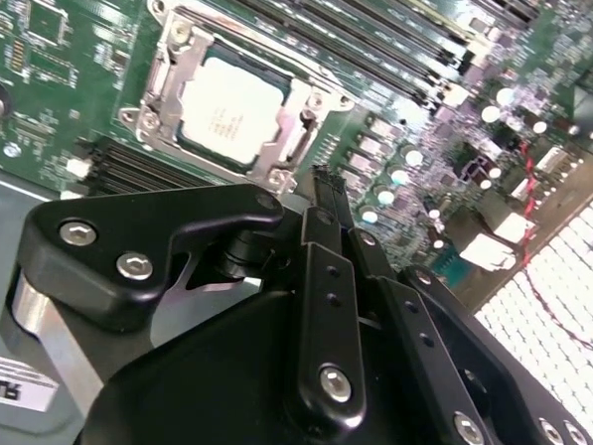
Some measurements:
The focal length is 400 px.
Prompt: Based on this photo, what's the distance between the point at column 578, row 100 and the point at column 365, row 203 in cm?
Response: About 11.5 centimetres

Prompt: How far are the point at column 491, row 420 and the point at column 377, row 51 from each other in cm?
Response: About 15.2 centimetres

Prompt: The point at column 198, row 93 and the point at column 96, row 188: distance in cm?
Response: About 8.0 centimetres

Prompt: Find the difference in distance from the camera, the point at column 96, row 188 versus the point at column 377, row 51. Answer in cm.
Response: About 3.3 centimetres

